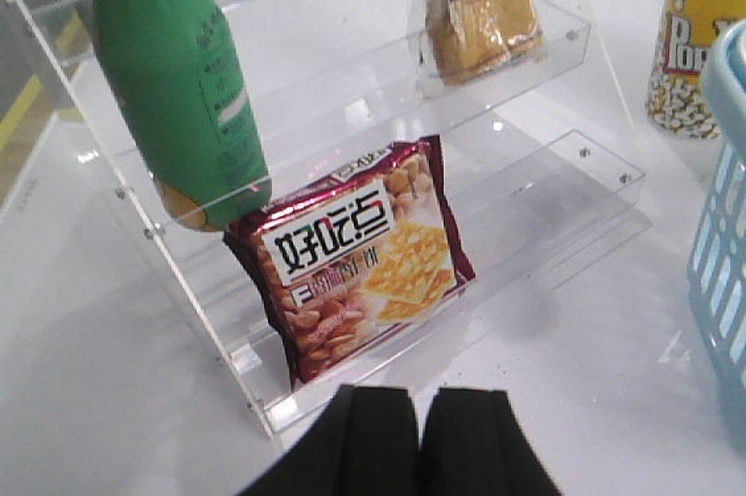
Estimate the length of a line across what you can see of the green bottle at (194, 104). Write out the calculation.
True span ≈ 6.3 cm
Opposite edges: (126, 122), (246, 91)
Span in pixels = √((246 − 126)² + (122 − 91)²) = 124 px
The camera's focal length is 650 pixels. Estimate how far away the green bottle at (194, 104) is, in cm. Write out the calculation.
Distance from the camera = focal length × true span / span in pixels = 650 × 6.3 / 124 = 33.0 cm
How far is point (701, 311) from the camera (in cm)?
45.0
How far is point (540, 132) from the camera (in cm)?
61.0
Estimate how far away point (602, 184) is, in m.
0.56
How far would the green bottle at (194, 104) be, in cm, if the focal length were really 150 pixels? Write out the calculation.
Distance from the camera = focal length × true span / span in pixels = 150 × 6.3 / 124 = 7.6 cm
